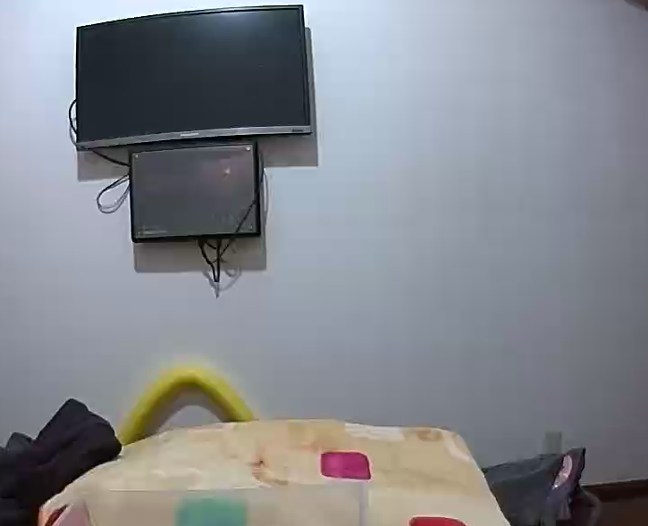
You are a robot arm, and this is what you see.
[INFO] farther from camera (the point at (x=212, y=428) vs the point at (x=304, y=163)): The point at (x=304, y=163)
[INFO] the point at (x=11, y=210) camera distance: 163 centimetres
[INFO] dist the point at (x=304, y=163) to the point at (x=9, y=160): 98 centimetres
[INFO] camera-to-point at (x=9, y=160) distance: 163 centimetres
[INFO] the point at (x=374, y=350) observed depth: 175 centimetres
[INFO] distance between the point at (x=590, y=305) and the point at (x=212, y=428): 144 centimetres
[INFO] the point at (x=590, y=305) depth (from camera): 182 centimetres
